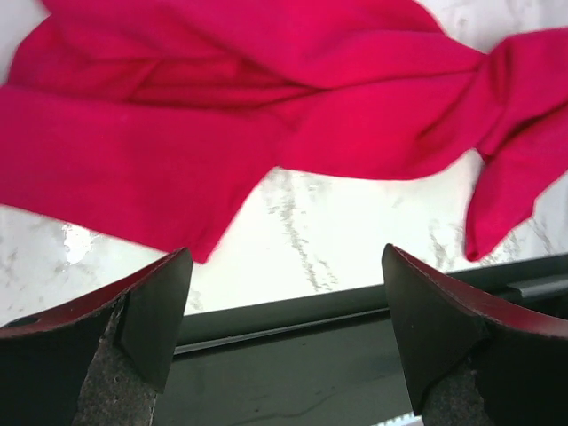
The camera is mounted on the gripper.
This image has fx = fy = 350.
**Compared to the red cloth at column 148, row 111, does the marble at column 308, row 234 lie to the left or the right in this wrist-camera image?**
Right

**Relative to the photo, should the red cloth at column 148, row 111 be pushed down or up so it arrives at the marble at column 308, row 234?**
Down

